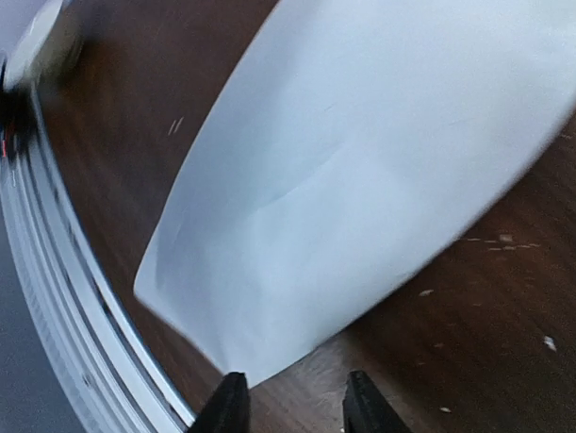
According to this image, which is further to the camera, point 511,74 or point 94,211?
point 94,211

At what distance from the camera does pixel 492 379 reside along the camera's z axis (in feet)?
0.411

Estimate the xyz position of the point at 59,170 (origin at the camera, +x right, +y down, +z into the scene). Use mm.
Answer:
(-235, -47, 270)

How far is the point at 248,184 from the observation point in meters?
0.185

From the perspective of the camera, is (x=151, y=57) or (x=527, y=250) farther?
(x=151, y=57)

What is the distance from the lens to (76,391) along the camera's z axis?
0.211 m

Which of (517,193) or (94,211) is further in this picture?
(94,211)

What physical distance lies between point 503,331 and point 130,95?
321 millimetres

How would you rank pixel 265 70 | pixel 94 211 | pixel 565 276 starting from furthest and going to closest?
pixel 94 211
pixel 265 70
pixel 565 276

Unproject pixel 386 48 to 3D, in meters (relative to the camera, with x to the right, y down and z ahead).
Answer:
(0.059, -0.101, 0.168)

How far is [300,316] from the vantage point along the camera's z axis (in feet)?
0.531

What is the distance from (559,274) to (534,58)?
0.404 ft

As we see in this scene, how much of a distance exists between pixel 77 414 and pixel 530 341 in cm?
34.5

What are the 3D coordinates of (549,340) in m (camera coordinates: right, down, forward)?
(0.134, 0.064, 0.118)

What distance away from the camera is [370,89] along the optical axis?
16.9 centimetres

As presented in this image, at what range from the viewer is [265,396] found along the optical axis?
162 millimetres

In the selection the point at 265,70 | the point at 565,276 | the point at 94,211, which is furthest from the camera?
the point at 94,211

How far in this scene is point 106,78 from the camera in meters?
0.269

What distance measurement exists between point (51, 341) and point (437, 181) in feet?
1.117

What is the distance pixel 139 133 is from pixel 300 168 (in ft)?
0.469

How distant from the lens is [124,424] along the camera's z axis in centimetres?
19.0

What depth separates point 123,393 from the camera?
19.5 cm

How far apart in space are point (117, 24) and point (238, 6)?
0.586 feet
